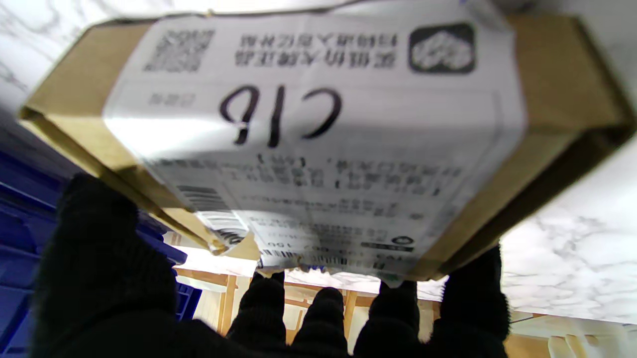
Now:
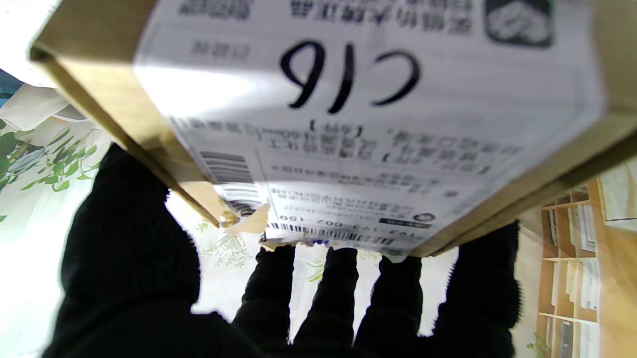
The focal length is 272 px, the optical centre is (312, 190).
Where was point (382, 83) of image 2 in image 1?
moved
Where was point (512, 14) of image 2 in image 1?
moved
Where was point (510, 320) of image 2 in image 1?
on the gripper
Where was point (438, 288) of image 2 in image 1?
out of view
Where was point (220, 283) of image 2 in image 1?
out of view
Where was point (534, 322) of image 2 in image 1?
out of view
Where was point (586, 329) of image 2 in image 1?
out of view
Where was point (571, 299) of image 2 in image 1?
out of view
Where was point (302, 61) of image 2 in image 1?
moved
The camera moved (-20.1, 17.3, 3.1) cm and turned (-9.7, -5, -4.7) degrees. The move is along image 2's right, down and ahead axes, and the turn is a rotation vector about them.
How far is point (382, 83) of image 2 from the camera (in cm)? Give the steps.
Match in image 1: it moved, so can't triangulate
Depth by eye ≈ 3.9 cm
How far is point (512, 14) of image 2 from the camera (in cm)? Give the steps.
Match in image 1: it moved, so can't triangulate
Depth by eye ≈ 4.0 cm
